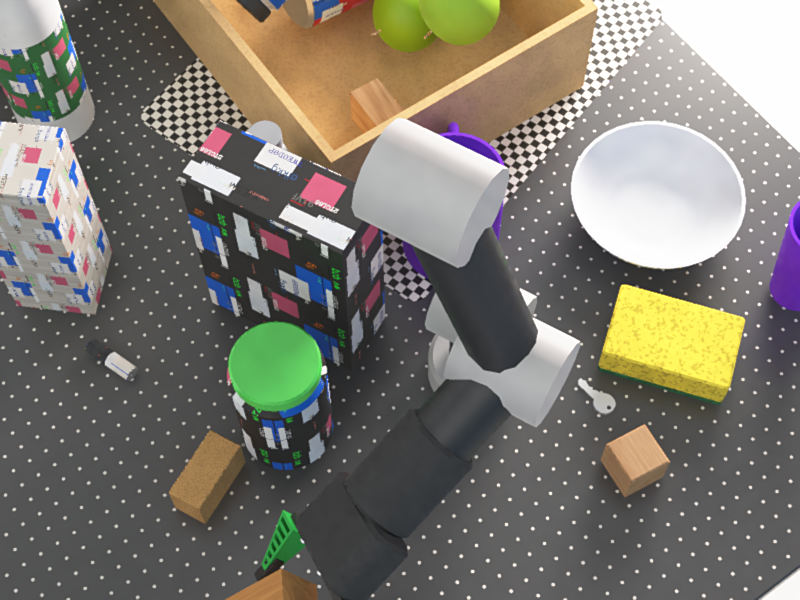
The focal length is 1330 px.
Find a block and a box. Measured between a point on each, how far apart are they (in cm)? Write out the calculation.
Block: pixel (634, 460), depth ~ 111.5 cm
Box: pixel (207, 476), depth ~ 110.9 cm
Difference across the image ~ 35.8 cm
Depth difference = 111.5 - 110.9 = 0.6 cm
Distance = sqrt(difference across the image**2 + depth difference**2) = sqrt(35.8**2 + 0.6**2) = 35.8 cm
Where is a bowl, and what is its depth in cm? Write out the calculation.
Position in the image: (658, 195)
Opposite edges: (581, 156), (735, 233)
Apparent size = sqrt((735 - 581)**2 + (233 - 156)**2) = 172 px
Physical size ~ 16.0 cm
Distance from the camera = focal length * physical size / apparent size = 1330 * 16.0 / 172 = 123.7 cm
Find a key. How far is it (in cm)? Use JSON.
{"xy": [598, 398], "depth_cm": 118.0}
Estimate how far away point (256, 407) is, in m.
1.042
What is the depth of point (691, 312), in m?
1.182
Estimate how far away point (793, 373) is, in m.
1.195
